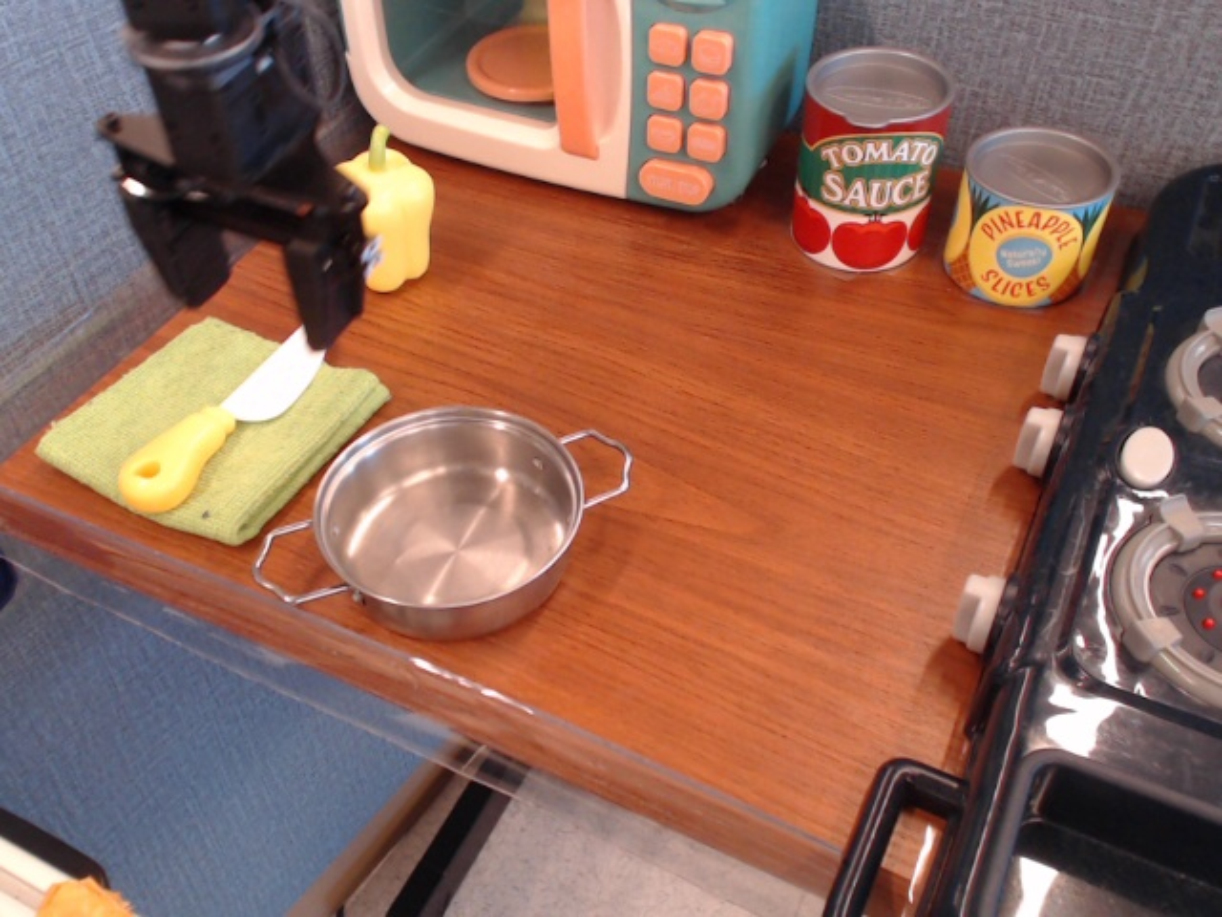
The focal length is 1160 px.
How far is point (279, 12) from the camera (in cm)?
35.6
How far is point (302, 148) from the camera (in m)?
0.382
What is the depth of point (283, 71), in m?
0.367
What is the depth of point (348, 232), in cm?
37.5
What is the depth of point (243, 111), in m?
0.355
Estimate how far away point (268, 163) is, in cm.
37.5
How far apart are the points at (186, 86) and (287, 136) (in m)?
0.040
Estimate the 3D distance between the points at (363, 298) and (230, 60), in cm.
10.1
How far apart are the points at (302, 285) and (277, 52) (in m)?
0.073
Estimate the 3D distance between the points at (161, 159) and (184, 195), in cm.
1.9
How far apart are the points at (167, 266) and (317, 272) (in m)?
0.071
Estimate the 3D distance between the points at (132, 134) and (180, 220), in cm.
3.3
